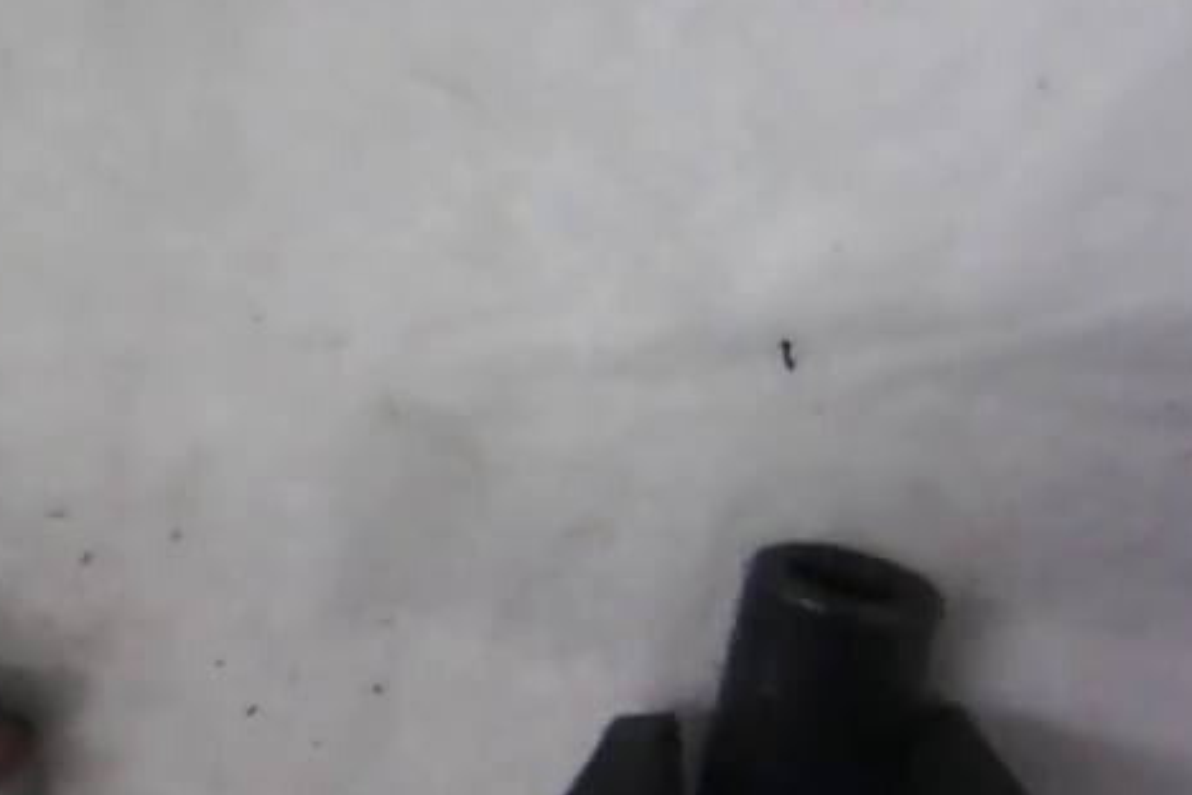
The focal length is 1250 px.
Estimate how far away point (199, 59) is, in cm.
12.2
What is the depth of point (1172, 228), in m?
0.11
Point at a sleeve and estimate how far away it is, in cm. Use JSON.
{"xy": [826, 630], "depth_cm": 10.4}
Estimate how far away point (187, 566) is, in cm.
13.0
